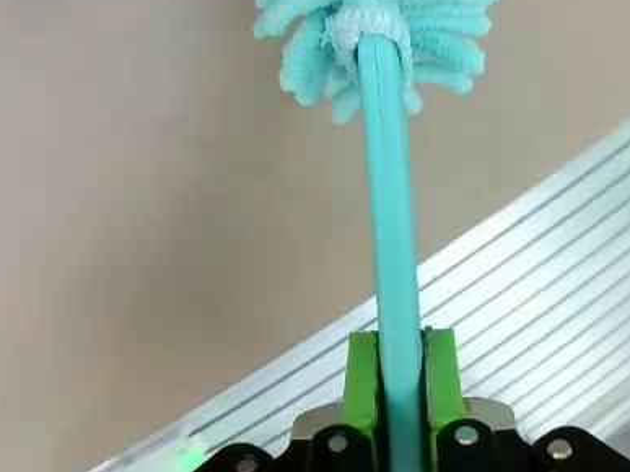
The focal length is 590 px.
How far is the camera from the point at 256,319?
41.0 cm

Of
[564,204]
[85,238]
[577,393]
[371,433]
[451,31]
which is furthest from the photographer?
[577,393]

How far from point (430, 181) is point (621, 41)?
0.181 metres

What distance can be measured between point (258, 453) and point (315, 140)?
0.285 meters

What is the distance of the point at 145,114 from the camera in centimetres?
34.8

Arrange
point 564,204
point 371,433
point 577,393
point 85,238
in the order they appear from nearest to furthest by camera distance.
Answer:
point 371,433, point 85,238, point 564,204, point 577,393

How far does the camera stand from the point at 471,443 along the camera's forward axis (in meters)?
0.101

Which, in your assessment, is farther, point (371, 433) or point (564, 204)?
point (564, 204)

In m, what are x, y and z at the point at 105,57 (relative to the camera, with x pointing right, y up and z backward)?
(-0.129, 0.105, -0.332)

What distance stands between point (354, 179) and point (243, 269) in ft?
0.311

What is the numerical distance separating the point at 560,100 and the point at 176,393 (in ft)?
1.148

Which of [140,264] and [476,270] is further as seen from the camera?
[476,270]

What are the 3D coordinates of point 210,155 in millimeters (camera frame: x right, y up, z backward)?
(-65, 50, -364)

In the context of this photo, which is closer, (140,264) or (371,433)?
(371,433)

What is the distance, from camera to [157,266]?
38.4 cm

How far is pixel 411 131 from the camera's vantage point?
0.378 meters

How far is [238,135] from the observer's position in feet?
1.190

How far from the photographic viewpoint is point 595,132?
1.313 ft

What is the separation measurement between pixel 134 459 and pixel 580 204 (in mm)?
558

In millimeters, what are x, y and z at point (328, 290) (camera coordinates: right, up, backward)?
(9, -38, -410)

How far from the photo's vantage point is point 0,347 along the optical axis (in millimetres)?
387

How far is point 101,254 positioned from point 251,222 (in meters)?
0.103

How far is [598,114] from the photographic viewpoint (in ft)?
1.298
